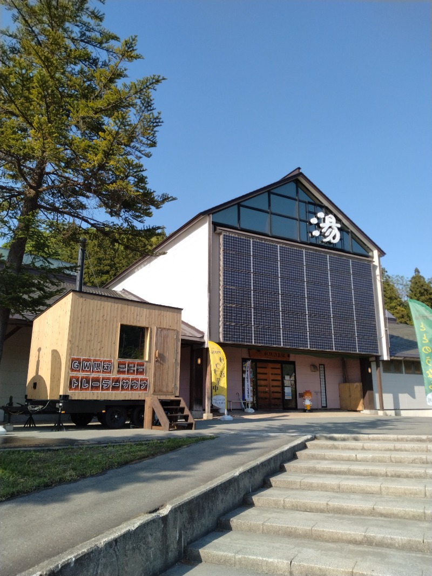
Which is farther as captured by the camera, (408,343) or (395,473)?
(408,343)

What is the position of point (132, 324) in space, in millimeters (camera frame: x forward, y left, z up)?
(12609, 2374, -1037)

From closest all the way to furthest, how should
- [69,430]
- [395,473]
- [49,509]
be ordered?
[49,509] < [395,473] < [69,430]

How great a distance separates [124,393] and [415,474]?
8.05 m

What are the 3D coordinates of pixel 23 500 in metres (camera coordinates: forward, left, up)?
(4.61, 2.00, -2.20)

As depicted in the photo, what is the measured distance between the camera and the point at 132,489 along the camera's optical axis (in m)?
5.12

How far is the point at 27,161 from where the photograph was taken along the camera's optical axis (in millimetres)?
12266

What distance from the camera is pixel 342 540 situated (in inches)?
177

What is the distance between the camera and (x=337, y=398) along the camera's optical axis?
80.4ft

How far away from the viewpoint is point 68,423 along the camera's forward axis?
1463 cm

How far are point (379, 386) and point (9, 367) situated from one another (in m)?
17.3

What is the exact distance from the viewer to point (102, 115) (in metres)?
12.5

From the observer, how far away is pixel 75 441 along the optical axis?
8516 millimetres

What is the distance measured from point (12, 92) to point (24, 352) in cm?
965

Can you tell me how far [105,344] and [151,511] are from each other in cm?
807

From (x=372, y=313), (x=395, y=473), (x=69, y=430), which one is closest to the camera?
(x=395, y=473)

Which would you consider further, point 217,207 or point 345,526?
point 217,207

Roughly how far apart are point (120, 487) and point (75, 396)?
6.52 m

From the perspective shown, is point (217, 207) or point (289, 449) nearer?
point (289, 449)

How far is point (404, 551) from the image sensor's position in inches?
165

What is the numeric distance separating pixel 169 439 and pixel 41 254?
662cm

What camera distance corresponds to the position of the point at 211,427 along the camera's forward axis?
12.8m

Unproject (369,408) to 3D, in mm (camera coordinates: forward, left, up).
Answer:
(22734, -7854, -6192)
